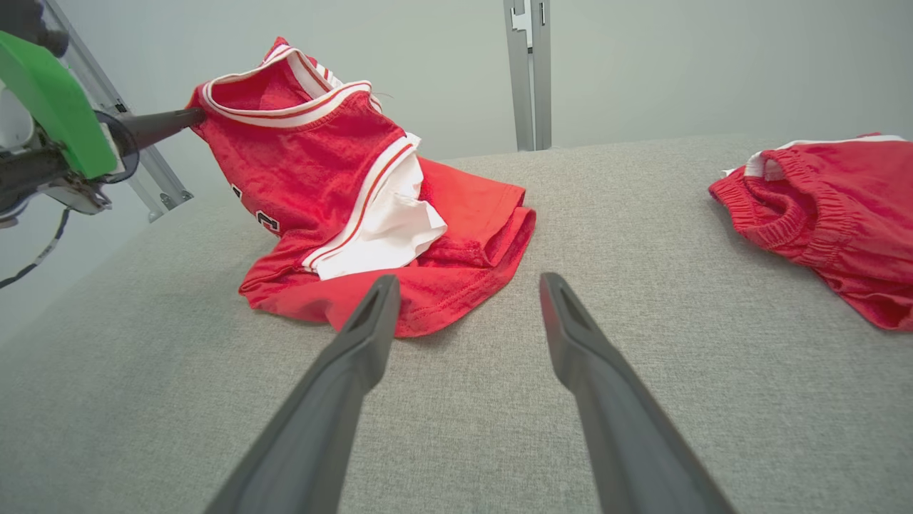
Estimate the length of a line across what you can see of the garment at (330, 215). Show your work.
True size: about 19.6 cm
Endpoints: (266, 310), (394, 123)
Size in pixels = sqrt((394 - 266)^2 + (310 - 123)^2) = 227 px
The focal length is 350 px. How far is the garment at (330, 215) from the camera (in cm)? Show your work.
Depth = focal length * true size / size in pixels = 350 * 19.6 / 227 = 30.2 cm
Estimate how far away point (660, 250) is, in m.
0.275
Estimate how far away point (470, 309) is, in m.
0.260
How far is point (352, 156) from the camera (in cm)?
31.6
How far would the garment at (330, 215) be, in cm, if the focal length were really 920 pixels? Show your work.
Depth = focal length * true size / size in pixels = 920 * 19.6 / 227 = 79.4 cm
